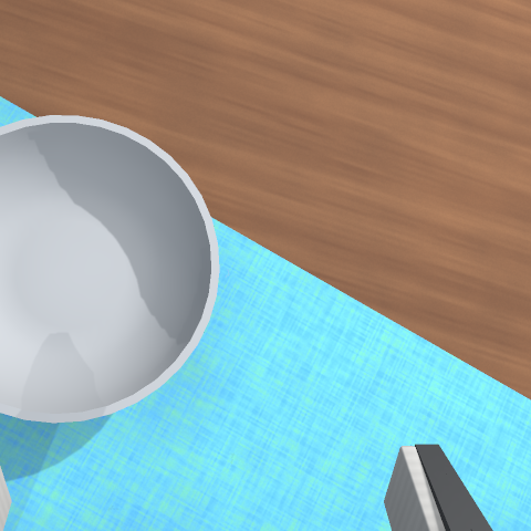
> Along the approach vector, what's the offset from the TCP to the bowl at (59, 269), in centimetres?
13.2 centimetres forward.
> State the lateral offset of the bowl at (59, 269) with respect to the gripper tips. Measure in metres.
Just about 0.056 metres left.
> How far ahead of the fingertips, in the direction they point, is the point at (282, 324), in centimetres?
About 12.9 centimetres along the axis.
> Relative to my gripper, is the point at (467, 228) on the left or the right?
Right!
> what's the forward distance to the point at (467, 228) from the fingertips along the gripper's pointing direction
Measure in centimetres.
Estimated 17.0 centimetres.
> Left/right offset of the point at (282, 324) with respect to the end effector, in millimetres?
35 millimetres right to line up with the point at (282, 324).
